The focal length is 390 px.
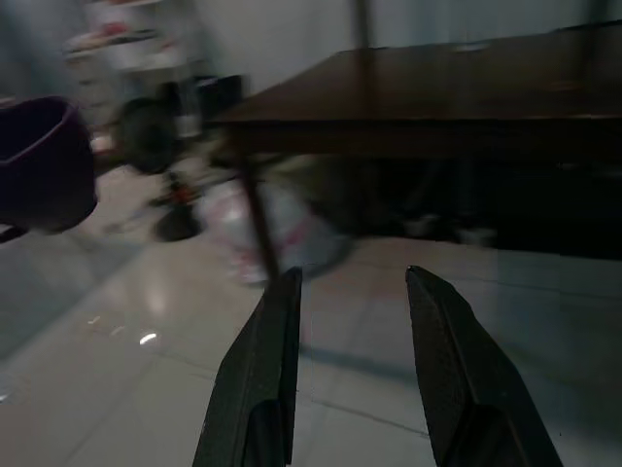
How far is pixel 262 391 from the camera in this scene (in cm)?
6.8

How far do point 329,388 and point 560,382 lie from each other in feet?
1.696

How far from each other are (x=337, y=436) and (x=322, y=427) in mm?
41

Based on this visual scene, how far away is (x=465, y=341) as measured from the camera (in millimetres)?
77

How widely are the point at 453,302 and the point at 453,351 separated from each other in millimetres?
15

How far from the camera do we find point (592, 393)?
2.806 ft

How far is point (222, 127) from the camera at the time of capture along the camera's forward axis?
0.814 meters

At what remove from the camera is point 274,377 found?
0.232 ft

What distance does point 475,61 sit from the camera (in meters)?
0.873

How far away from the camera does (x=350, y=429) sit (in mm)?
879

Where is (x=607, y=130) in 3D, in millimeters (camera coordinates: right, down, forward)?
(366, -123, 492)

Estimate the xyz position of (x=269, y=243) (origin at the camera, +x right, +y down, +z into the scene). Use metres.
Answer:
(-0.097, 0.030, 0.912)

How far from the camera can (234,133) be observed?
812mm

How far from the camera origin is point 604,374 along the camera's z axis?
0.880 meters

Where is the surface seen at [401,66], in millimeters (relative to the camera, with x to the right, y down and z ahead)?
(206, -375, 912)

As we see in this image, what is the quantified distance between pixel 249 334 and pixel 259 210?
2.623 ft
